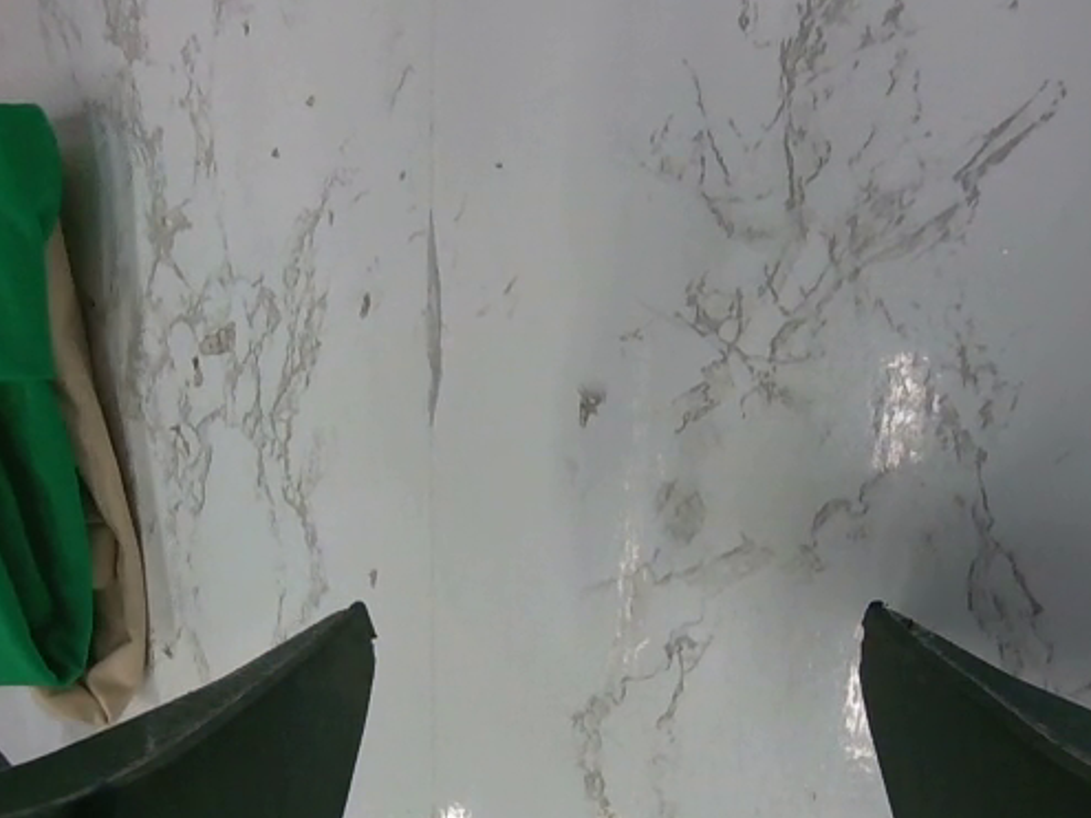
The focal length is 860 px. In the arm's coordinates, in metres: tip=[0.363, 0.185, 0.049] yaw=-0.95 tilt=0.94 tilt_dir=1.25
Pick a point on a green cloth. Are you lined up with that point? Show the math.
Green cloth: pixel (5, 525)
Spot straight below the gripper: (725, 591)
Error right in the image: about -0.290 m
Error up in the image: about -0.009 m (as if seen from straight overhead; perspective puts the point's pixel above the landing spot)
Image right, in the arm's axes = (cos(yaw), sin(yaw)) = (cos(-0.95), sin(-0.95)) = (0.582, -0.813)
Image up, in the arm's axes = (-sin(yaw), cos(yaw)) = (0.813, 0.582)
Move = error right * image right + error up * image up = -0.290 * (0.582, -0.813) + (-0.009) * (0.813, 0.582) = (-0.176, 0.231) m
Goal = tip + move = (0.363, 0.185) + (-0.176, 0.231) = (0.187, 0.416) m
Distance to move = sqrt((-0.176)^2 + 0.231^2) = 0.290 m
Lined up (within 0.02 m)? 0.290 >= 0.02, so no
